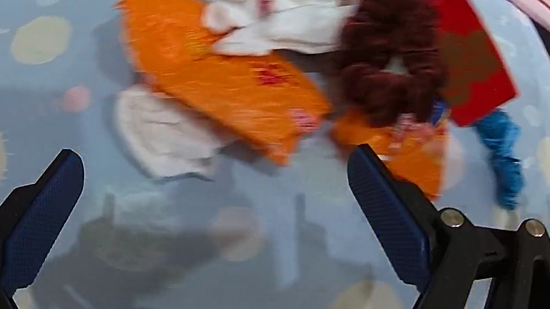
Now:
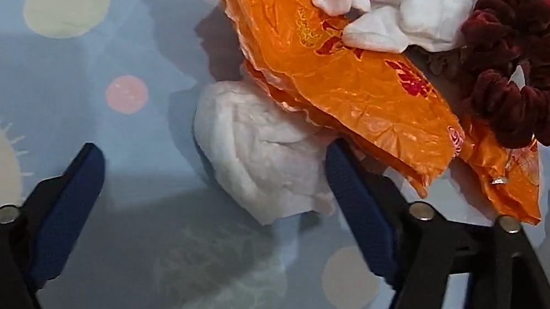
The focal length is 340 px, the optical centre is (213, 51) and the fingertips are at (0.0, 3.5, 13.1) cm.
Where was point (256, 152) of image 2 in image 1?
[147, 130]
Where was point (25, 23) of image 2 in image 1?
[12, 55]
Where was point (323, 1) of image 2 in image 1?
[211, 23]
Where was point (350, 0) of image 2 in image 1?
[230, 21]
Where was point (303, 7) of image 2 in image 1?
[193, 30]
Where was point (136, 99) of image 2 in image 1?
[82, 101]
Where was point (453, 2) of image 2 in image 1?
[332, 10]
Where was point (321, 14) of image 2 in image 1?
[209, 33]
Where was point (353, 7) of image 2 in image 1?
[233, 26]
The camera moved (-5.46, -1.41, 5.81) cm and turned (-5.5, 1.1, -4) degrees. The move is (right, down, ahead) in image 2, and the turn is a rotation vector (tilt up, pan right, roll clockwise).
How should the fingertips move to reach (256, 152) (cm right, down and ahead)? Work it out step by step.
Same point in image 1: (147, 130)
Lens distortion: small
Without the rotation = (147, 130) rotated by (5.5, -1.1, 4) degrees = (137, 92)
Shift in x = 137 − 256 = -119 px
Pixels from centre = 137 − 213 = -76 px
Depth = (focal length × move right − pixels from centre × move ahead) / shift = (340 × (-5.46) − (-76) × 5.81) / (-119) = (-1856.4 − (-441.56)) / (-119) = -1414.84 / (-119) = 11.9 cm
Right of the camera ≈ 1.6 cm
Down from the camera ≈ 3.7 cm
Offset = (right, down, depth) − fingertips = (1.6, 3.7, 11.9) − (0.0, 3.5, 13.1) = (1.6, 0.2, -1.2) cm
Between the fingers? yes
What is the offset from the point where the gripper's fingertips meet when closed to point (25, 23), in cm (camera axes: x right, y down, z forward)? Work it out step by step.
Same point in image 1: (12, 55)
Lens distortion: too large to triangulate
Estimated depth ≈ 16.4 cm
Right of the camera ≈ -10.2 cm
Down from the camera ≈ -1.5 cm
Offset = (right, down, depth) − fingertips = (-10.2, -1.5, 16.4) − (0.0, 3.5, 13.1) = (-10.2, -5.0, 3.3) cm
Between the fingers? no
